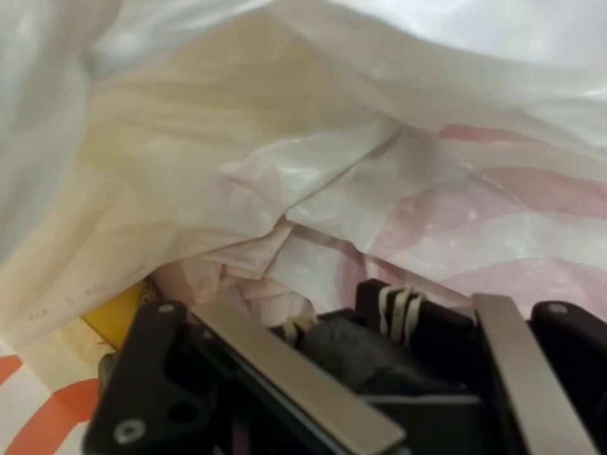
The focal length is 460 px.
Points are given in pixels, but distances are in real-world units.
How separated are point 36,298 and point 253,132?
0.396 feet

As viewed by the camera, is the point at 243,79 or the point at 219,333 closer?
the point at 219,333

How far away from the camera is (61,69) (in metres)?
0.173

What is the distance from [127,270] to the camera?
0.205 metres

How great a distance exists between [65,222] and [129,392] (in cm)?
12.9

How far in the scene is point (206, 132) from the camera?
7.61 inches

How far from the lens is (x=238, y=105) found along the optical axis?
190 millimetres

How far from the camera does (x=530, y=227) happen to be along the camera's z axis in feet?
0.681

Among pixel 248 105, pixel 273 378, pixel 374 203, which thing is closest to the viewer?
pixel 273 378

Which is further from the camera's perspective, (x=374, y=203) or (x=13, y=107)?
(x=374, y=203)

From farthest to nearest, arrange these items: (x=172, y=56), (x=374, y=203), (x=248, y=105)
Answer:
(x=374, y=203) → (x=248, y=105) → (x=172, y=56)

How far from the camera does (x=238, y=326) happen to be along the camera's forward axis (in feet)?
0.374

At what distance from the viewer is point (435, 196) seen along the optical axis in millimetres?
213

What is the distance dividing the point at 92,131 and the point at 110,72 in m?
0.028

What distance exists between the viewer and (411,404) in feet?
0.272

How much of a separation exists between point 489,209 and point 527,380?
12.6 centimetres

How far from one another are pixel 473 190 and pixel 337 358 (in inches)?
5.35

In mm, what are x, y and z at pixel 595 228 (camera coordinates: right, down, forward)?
(122, 0, 204)

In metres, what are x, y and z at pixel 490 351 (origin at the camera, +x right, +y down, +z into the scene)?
(0.041, 0.027, 0.105)

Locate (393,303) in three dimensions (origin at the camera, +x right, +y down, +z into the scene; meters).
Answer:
(0.030, 0.026, 0.159)

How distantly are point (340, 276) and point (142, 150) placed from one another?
10.7 cm

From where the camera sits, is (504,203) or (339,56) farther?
(504,203)

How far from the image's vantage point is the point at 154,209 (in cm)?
20.0
